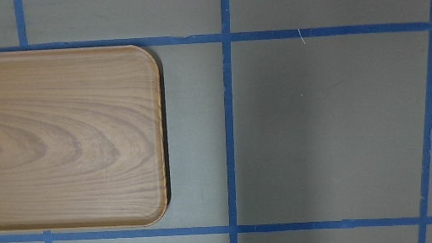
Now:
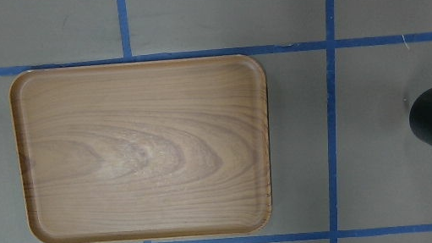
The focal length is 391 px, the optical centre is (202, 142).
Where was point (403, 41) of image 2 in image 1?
[299, 35]
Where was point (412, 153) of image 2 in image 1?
[311, 149]
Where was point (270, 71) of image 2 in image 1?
[166, 63]
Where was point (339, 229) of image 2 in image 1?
[238, 223]
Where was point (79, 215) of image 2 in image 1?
out of view
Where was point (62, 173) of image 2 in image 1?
out of view
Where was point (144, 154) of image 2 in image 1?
[42, 144]
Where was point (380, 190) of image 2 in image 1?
[278, 186]
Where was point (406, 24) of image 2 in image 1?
[301, 18]
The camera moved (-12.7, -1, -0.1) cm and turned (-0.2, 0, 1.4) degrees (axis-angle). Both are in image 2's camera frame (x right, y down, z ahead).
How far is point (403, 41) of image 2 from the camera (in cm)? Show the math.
Match in image 1: (299, 35)
Lens distortion: small
With the camera's turn undone = (299, 35) rotated by (0.2, 0, -1.4) degrees = (296, 31)
Parallax in x = 296 − 403 = -107 px
Pixels from centre = 296 − 202 = 94 px
Depth = (focal length × move right − pixels from centre × move ahead) ÷ parallax = (391 × (-12.7) − 94 × (-0.1)) ÷ (-107) = (-4965.7 − (-9.4)) ÷ (-107) = -4956.3 ÷ (-107) = 46.3 cm
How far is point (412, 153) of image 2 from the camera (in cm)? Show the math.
Match in image 1: (311, 149)
Lens distortion: small
With the camera's turn undone = (311, 149) rotated by (0.2, 0, -1.4) degrees = (311, 145)
Parallax in x = 311 − 412 = -101 px
Pixels from centre = 311 − 202 = 109 px
Depth = (focal length × move right − pixels from centre × move ahead) ÷ parallax = (391 × (-12.7) − 109 × (-0.1)) ÷ (-101) = (-4965.7 − (-10.9)) ÷ (-101) = -4954.8 ÷ (-101) = 49.1 cm
